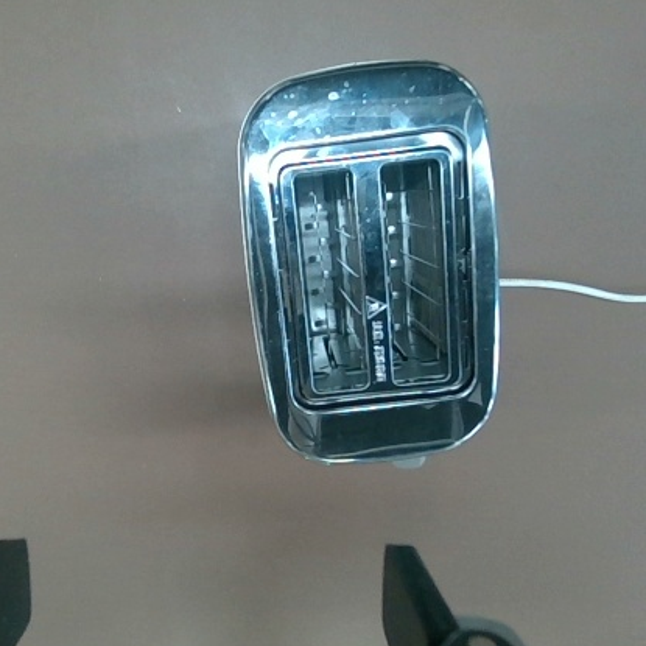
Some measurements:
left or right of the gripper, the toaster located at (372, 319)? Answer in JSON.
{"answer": "right"}
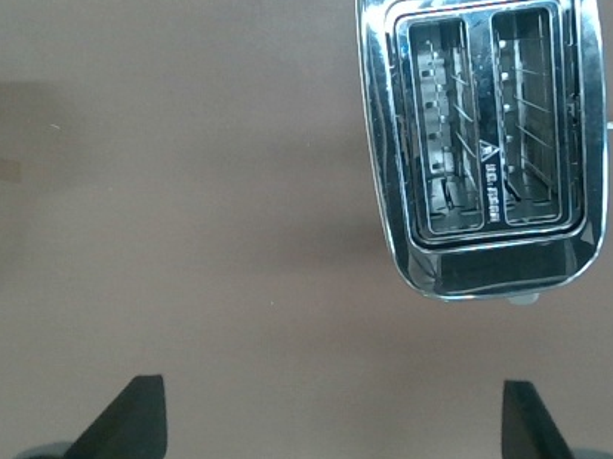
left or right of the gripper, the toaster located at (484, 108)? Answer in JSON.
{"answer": "right"}
